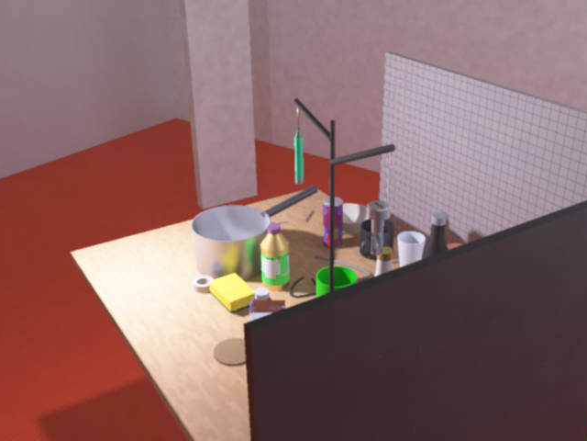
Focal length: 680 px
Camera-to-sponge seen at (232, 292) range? It's about 1.57m away.
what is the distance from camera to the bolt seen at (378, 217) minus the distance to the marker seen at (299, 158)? Around -0.21m, I think.
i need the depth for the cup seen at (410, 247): 1.66m, roughly.
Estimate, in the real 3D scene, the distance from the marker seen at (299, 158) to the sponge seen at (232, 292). approx 0.42m
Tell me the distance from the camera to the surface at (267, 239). About 1.60m from the camera.
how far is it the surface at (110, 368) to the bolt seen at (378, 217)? approx 2.02m
